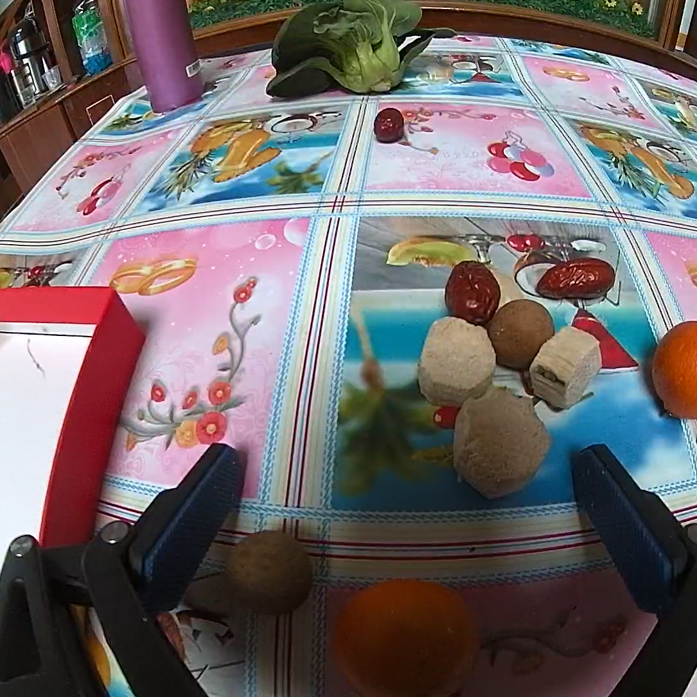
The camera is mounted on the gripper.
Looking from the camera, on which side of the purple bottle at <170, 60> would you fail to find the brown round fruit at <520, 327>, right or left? Left.
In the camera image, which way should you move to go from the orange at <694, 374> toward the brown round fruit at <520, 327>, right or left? Left.
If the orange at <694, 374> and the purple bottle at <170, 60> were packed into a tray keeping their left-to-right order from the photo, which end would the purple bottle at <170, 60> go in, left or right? Left.
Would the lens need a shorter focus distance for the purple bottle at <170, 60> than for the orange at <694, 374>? No.
